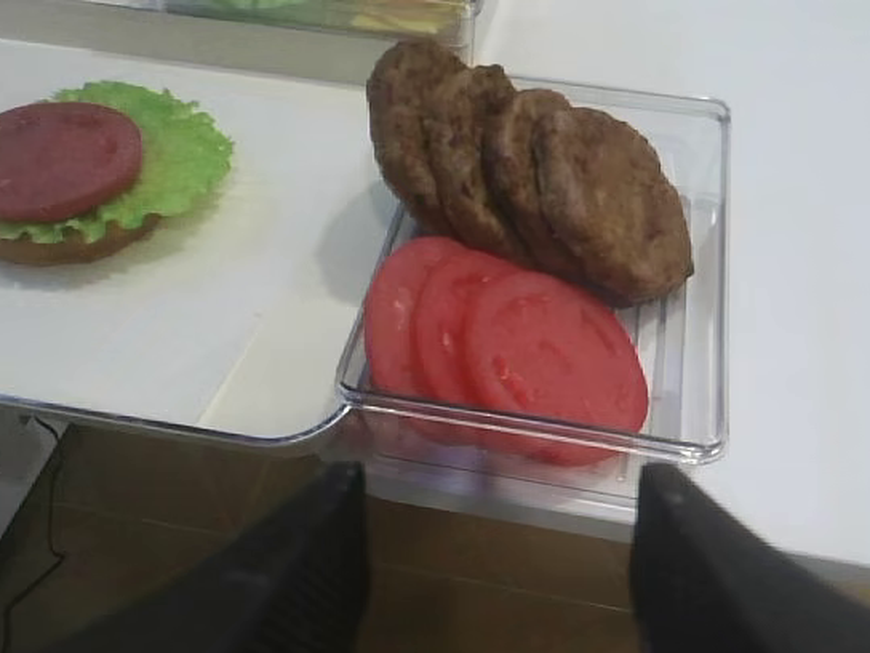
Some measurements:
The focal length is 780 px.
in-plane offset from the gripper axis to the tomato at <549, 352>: right 0.02 meters, down 0.04 meters
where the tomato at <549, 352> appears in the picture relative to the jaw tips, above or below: above
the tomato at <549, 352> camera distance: 0.29 meters
